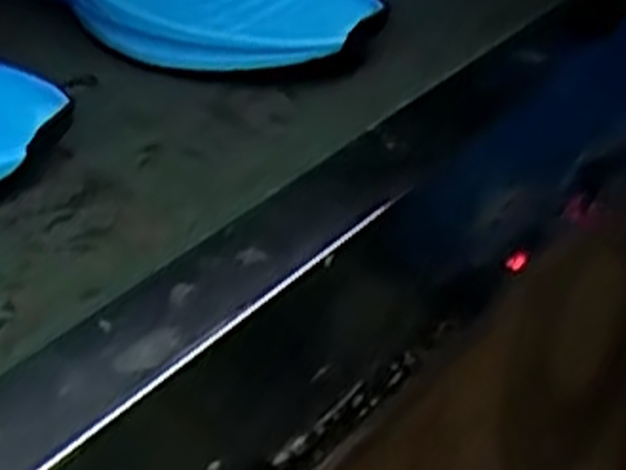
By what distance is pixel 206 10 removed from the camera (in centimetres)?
56.1

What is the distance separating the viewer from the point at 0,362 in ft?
1.157

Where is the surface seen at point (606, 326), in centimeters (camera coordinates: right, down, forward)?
(17.6, 5.5, 68.4)

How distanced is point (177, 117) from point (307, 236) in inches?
4.29

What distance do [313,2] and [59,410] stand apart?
27.5cm

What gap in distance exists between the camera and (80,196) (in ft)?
1.435

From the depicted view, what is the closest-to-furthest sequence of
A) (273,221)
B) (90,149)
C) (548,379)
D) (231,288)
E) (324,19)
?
(231,288)
(273,221)
(90,149)
(324,19)
(548,379)

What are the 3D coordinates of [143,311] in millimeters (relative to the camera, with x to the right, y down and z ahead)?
(-55, 25, 372)

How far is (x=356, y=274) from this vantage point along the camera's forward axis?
1091 millimetres

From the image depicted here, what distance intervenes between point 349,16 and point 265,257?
165 mm

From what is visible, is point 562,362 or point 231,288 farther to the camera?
point 562,362

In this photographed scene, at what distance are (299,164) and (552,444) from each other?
0.282 metres

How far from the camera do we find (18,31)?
0.561 meters

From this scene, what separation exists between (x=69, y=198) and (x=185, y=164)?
5.1 centimetres

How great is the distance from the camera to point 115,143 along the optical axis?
470 millimetres

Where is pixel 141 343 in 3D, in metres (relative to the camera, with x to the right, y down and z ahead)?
(-0.054, 0.034, 0.357)

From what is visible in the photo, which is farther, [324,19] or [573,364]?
[573,364]

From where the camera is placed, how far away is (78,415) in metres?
0.331

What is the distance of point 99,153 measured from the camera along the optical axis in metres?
0.464

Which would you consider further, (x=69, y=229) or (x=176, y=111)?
(x=176, y=111)

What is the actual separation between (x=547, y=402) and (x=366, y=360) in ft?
1.633

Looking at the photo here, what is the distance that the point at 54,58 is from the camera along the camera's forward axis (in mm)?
541

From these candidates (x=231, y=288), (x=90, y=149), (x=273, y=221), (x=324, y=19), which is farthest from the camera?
(x=324, y=19)
